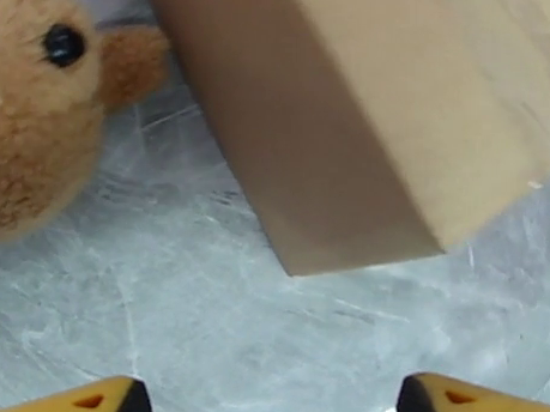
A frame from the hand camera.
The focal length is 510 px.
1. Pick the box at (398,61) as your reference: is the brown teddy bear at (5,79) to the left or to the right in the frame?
Left.
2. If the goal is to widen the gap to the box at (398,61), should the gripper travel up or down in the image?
Down.
